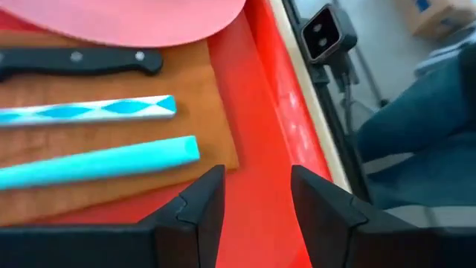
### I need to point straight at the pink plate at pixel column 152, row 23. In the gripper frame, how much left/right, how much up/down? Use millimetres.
81 left; 75 up

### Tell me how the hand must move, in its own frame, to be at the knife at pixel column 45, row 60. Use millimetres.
133 left; 49 up; 61 forward

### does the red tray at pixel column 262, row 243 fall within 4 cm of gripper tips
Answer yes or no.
No.

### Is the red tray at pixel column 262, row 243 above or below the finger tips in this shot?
Below.

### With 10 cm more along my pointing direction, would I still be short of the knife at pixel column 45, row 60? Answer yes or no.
No.

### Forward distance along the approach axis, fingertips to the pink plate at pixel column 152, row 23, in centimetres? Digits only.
11.8

